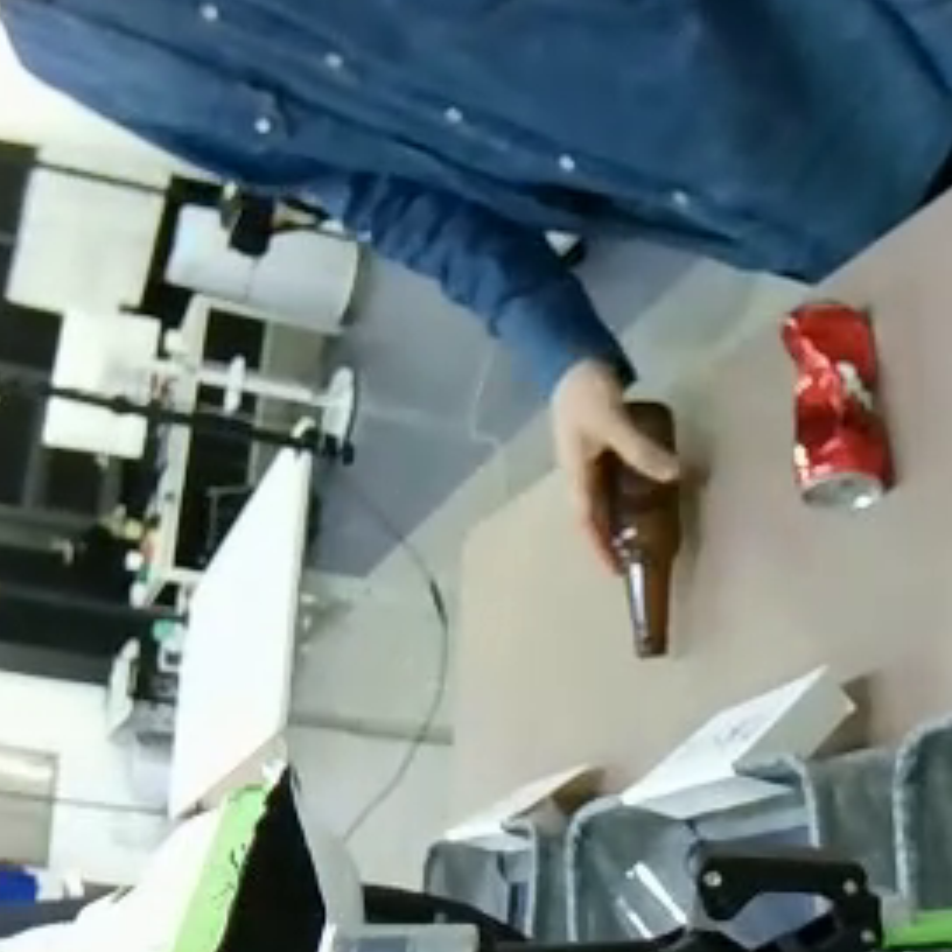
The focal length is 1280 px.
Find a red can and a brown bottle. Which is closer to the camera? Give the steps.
Red can: at (824, 334), depth: about 77.4 cm
Brown bottle: at (638, 502), depth: about 91.8 cm
Comparison: 77.4 < 91.8
Closer: red can
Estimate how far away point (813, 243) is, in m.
0.844
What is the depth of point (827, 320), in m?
0.780
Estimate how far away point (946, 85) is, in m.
0.763
